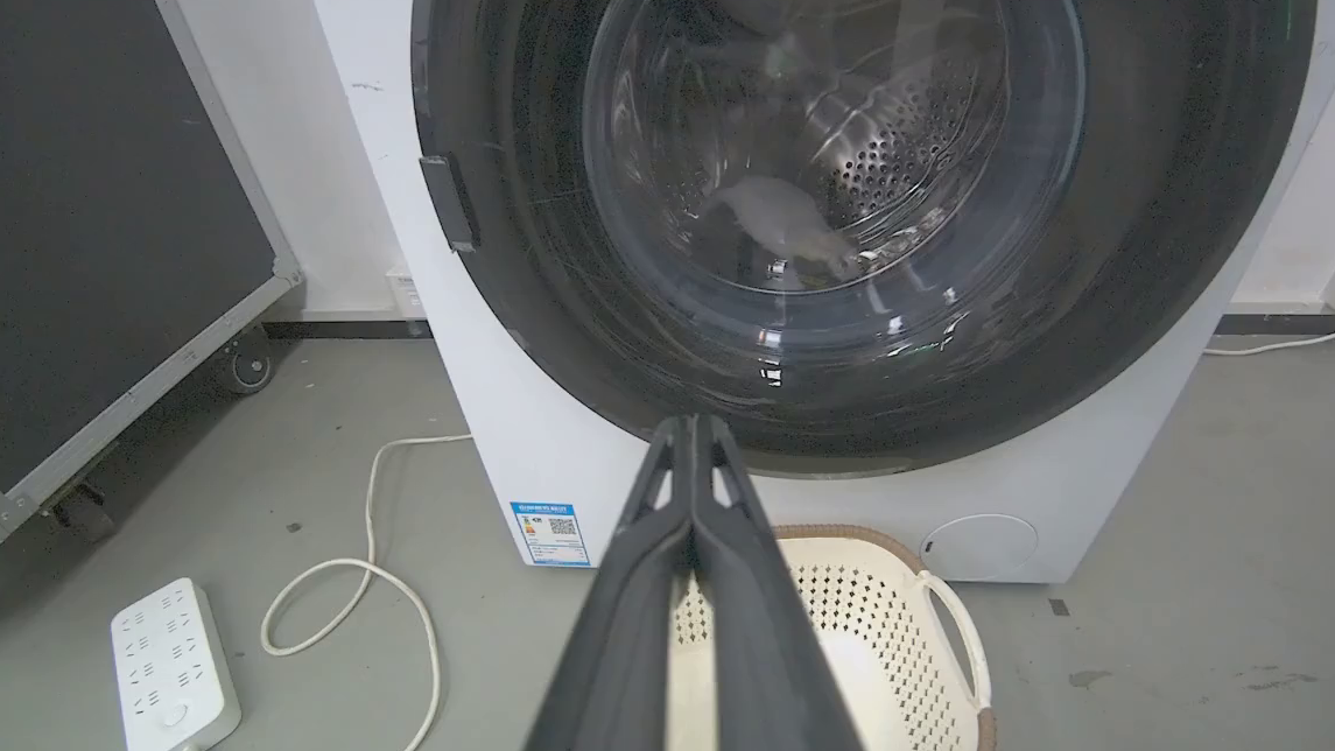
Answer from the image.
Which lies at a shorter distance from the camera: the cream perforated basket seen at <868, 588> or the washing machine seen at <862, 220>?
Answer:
the washing machine
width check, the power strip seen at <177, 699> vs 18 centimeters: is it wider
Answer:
no
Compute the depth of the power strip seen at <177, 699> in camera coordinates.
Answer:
about 57.8 centimeters
